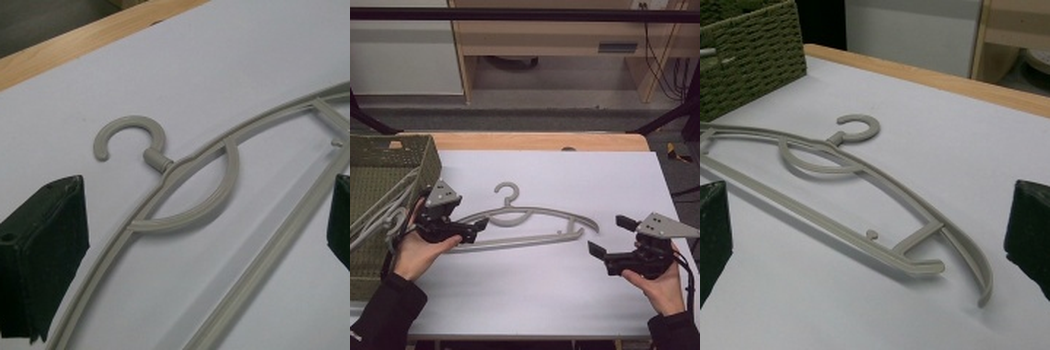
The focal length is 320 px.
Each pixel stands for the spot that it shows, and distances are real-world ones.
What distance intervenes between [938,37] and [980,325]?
1483mm

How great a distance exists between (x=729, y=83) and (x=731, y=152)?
0.12m

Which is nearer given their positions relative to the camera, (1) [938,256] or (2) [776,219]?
(1) [938,256]

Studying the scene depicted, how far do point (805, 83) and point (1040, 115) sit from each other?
34.4 cm

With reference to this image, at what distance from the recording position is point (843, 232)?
265mm

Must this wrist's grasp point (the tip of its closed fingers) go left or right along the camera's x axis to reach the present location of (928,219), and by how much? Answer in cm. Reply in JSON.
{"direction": "right", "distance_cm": 5.0}

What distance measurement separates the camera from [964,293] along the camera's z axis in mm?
235

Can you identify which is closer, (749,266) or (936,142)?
(749,266)

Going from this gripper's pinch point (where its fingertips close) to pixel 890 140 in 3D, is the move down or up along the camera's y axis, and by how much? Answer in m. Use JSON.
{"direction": "up", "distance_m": 0.047}

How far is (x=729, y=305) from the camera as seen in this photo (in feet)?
0.74

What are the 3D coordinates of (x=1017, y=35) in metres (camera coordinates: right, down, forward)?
(0.565, -0.559, 1.334)

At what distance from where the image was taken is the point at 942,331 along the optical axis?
213mm

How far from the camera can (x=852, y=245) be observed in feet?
0.88

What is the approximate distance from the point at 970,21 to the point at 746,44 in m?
1.21

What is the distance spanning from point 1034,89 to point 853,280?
5.782 ft

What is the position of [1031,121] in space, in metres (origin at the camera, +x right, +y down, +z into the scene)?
(0.186, -0.064, 0.400)

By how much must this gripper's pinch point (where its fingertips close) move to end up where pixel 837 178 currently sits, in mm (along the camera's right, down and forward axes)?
(-36, -3, 221)

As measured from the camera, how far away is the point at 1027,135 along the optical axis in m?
0.38

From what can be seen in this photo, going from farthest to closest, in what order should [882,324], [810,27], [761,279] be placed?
[810,27] > [761,279] > [882,324]

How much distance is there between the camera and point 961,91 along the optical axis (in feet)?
1.62

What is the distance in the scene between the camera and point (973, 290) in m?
0.24

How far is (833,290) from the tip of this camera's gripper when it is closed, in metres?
0.15

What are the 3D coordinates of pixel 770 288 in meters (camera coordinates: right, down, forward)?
(-0.080, 0.087, 0.237)

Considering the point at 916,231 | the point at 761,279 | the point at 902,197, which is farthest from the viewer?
the point at 902,197

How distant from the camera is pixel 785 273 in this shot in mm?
247

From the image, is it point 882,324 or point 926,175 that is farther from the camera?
point 926,175

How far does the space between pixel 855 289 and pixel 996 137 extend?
24.6 cm
